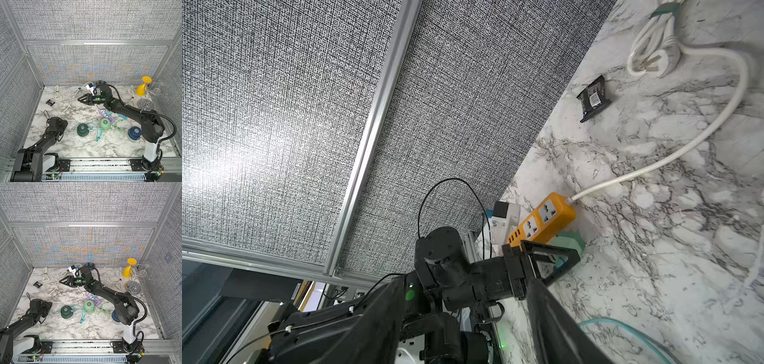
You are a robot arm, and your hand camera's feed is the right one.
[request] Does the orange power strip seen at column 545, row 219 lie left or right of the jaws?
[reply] Right.
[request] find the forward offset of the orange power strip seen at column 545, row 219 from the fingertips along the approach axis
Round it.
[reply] About 0.25 m.
